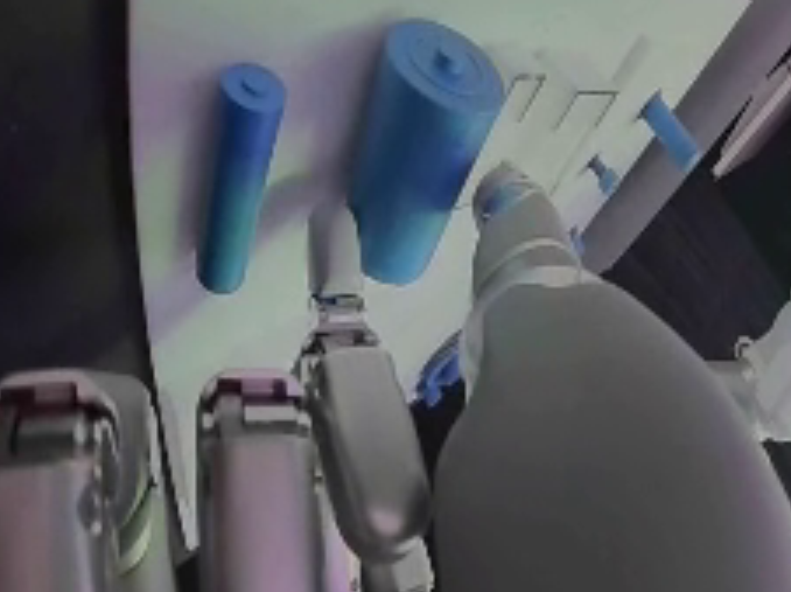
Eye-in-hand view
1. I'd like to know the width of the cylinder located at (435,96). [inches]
1.1 inches
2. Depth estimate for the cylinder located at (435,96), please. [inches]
4.1 inches
